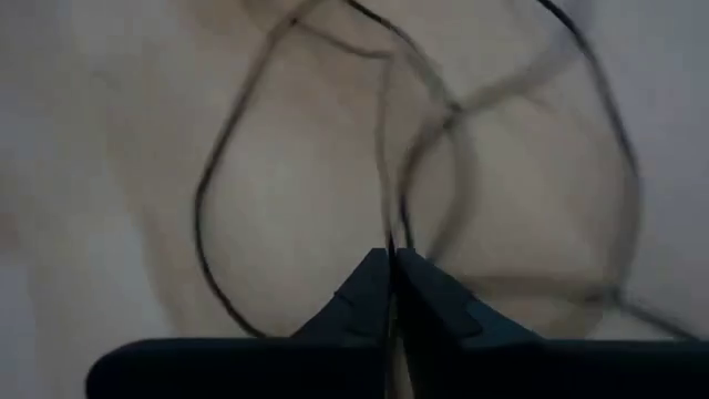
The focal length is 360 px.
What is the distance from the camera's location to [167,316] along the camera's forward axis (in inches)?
4.69

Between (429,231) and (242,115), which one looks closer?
(429,231)

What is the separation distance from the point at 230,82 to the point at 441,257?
10.5 cm

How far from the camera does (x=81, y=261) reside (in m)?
0.129

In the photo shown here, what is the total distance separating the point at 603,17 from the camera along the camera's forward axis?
128 mm

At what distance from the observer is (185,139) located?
5.43 inches

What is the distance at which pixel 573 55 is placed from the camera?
0.126 meters

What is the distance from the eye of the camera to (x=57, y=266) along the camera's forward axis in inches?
5.12

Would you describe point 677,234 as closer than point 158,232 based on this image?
Yes

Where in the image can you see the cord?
(387, 212)

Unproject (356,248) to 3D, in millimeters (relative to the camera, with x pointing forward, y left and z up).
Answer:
(117, 0, -15)

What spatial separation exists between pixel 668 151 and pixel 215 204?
151mm

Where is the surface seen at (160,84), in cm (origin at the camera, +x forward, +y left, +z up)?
(14.7, 8.1, 4.8)

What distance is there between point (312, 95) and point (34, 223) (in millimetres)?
118

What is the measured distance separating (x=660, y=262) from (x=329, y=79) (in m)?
0.123

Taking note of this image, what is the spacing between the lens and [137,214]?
0.432 ft

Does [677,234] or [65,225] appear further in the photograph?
[65,225]

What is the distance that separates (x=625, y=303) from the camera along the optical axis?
0.102m
